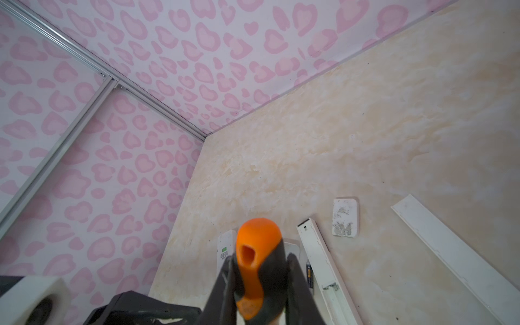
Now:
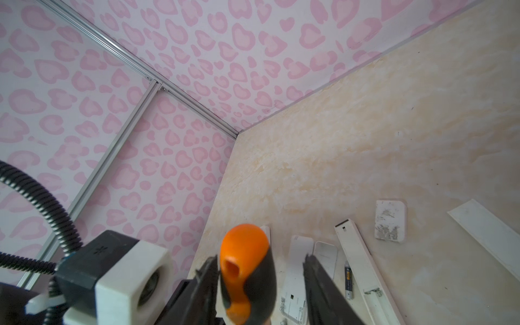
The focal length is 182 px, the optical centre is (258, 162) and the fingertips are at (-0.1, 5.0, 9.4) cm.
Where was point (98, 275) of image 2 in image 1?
out of view
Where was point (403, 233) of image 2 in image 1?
[356, 228]
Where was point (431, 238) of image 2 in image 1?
[378, 231]
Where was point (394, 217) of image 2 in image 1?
[348, 214]
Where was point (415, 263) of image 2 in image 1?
[366, 255]
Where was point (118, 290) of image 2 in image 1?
out of view
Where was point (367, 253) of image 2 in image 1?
[325, 250]
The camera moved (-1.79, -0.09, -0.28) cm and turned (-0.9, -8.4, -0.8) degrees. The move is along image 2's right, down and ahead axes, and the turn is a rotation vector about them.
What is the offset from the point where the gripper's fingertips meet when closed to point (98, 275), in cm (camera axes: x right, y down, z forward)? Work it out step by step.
Same point in image 1: out of view, so can't triangulate
Estimated depth ≈ 8.7 cm
Right of the camera ≈ -7.7 cm
Down from the camera ≈ 5.0 cm
Offset = (right, down, depth) − fingertips = (-7.7, 5.0, 8.7) − (-0.1, 5.0, 9.4) = (-7.6, 0.0, -0.7) cm
Between the fingers? no
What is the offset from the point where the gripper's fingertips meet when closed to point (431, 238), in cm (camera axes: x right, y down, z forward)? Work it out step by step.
Same point in image 1: (378, 231)
Lens distortion: small
Without the rotation = (378, 231) rotated by (0.9, 8.4, 0.8) degrees = (419, 238)
Shift in x = 419 − 431 = -12 px
Pixels from centre = 419 − 258 = 161 px
Depth = (focal length × move right − pixels from centre × move ahead) ÷ shift = (182 × (-1.79) − 161 × (-0.28)) ÷ (-12) = (-325.78 − (-45.08)) ÷ (-12) = -280.7 ÷ (-12) = 23.4 cm
Right of the camera ≈ 22.3 cm
Down from the camera ≈ 9.1 cm
Offset = (right, down, depth) − fingertips = (22.3, 9.1, 23.4) − (-0.1, 5.0, 9.4) = (22.4, 4.1, 14.0) cm
Between the fingers? no
